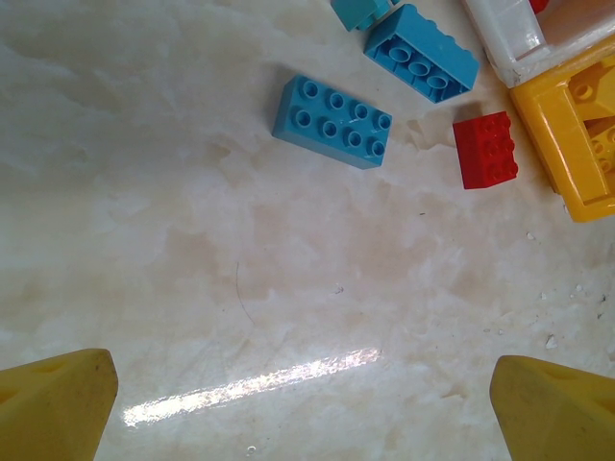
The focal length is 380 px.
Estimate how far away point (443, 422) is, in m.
0.278
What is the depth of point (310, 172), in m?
0.225
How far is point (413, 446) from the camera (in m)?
0.267
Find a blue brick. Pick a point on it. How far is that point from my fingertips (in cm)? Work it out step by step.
Where the fingertips would meet: at (304, 371), depth ~ 9.4 cm
Blue brick: at (332, 121), depth ~ 20.8 cm
Forward = object depth - fingertip depth = 20.8 - 9.4 = 11.4 cm
Right of the fingertips ~ 1.7 cm
Down from the fingertips ~ -9.6 cm
Straight-line distance = sqrt(forward**2 + right**2 + down**2) = sqrt(11.4**2 + 1.7**2 + (-9.6)**2) = 15.0 cm
